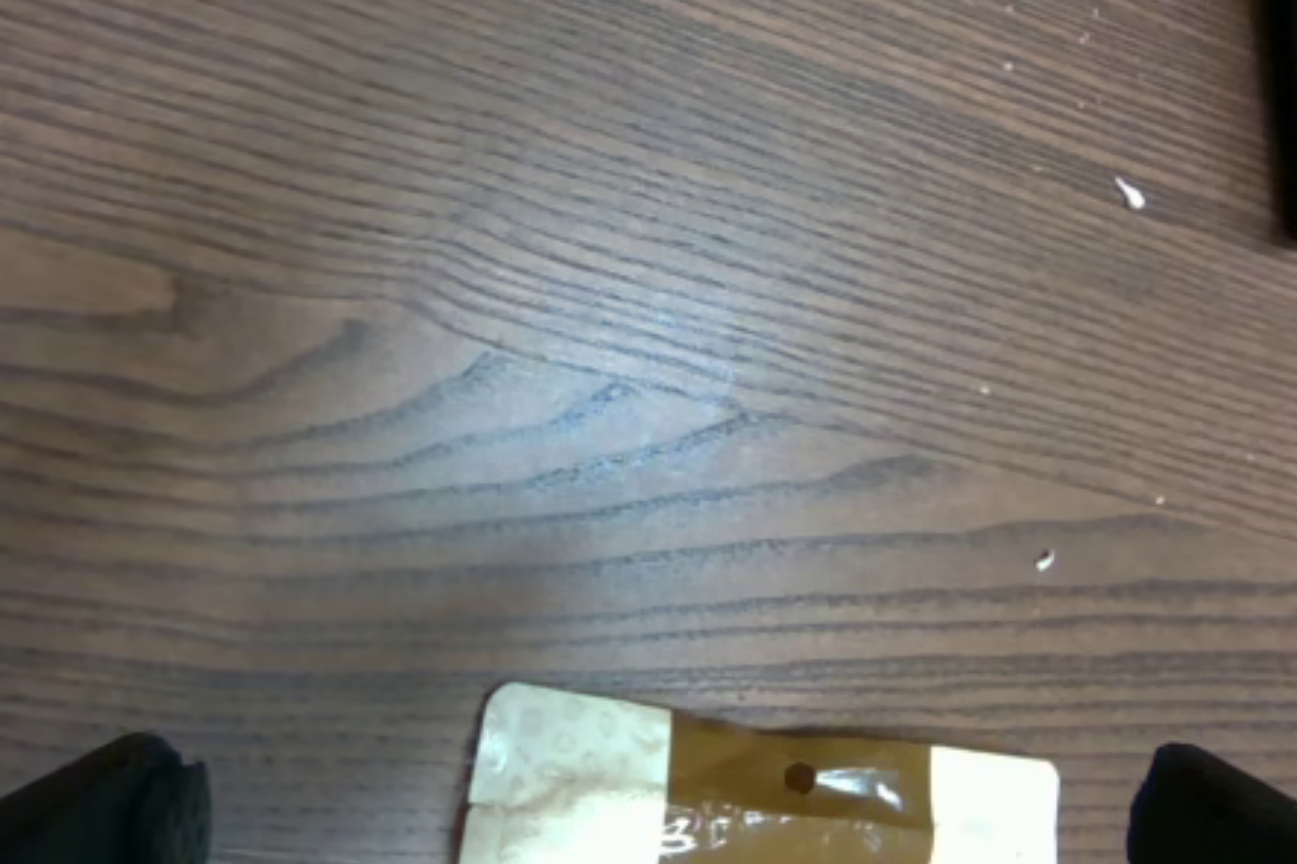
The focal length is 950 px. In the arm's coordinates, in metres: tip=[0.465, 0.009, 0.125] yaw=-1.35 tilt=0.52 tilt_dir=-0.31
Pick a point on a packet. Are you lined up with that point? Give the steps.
Packet: at (689, 847)
Where the gripper would land: (482, 595)
Gap right in the image ≈ 0.046 m
Gap up in the image ≈ -0.056 m
Image right, in the arm's axes = (cos(yaw), sin(yaw)) = (cos(-1.35), sin(-1.35)) = (0.219, -0.976)
Image up, in the arm's axes = (-sin(yaw), cos(yaw)) = (0.976, 0.219)
Move = gap right * image right + gap up * image up = 0.046 * (0.219, -0.976) + (-0.056) * (0.976, 0.219) = (-0.045, -0.057) m
Goal = tip + move = (0.465, 0.009) + (-0.045, -0.057) = (0.420, -0.048) m
Distance to move = sqrt((-0.045)^2 + (-0.057)^2) = 0.073 m
Lined up (within 0.02 m)? 0.073 >= 0.02, so no
